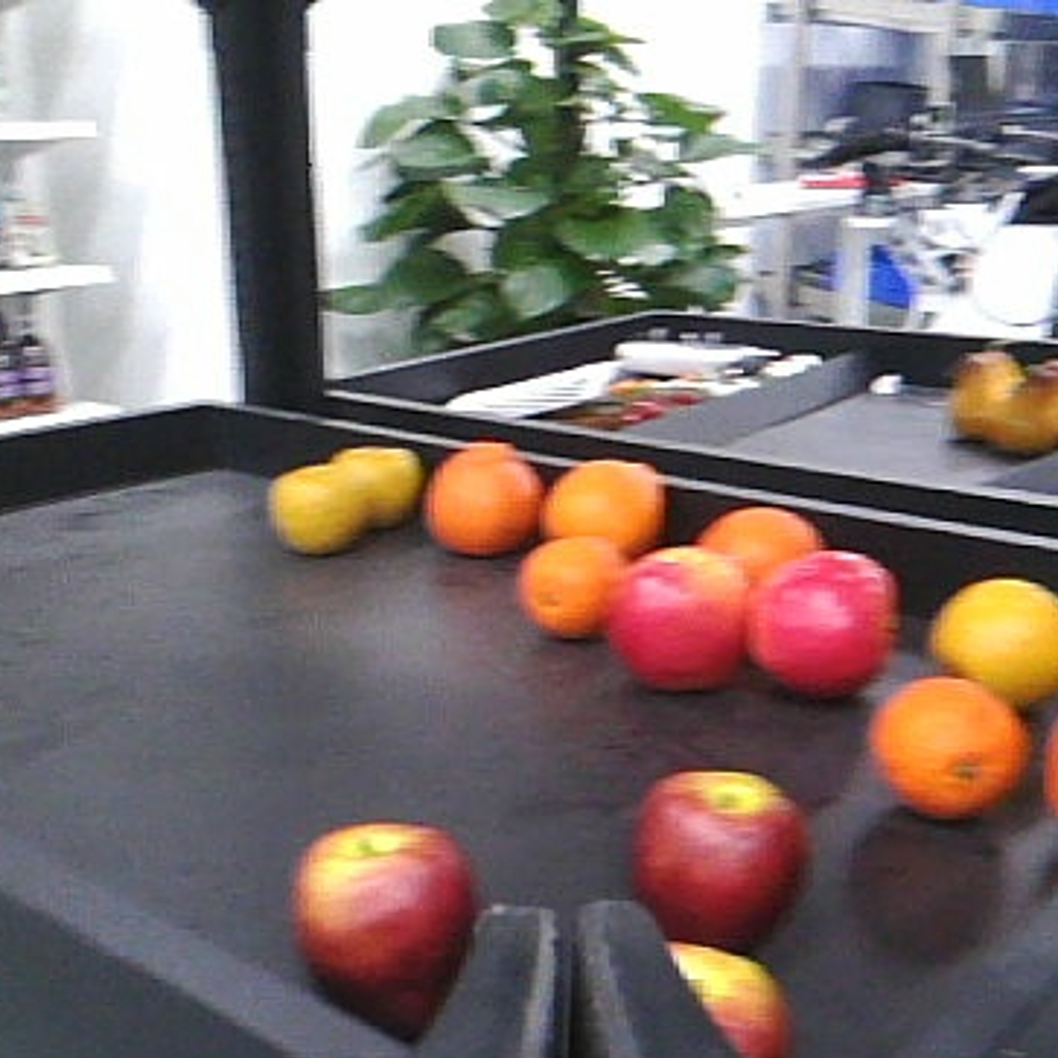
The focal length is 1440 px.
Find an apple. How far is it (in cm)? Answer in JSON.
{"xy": [721, 843], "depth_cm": 59.0}
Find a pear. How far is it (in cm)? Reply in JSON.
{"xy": [986, 377], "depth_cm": 156.1}
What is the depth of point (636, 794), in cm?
78.9
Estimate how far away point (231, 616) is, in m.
1.094
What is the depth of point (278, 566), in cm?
121.6
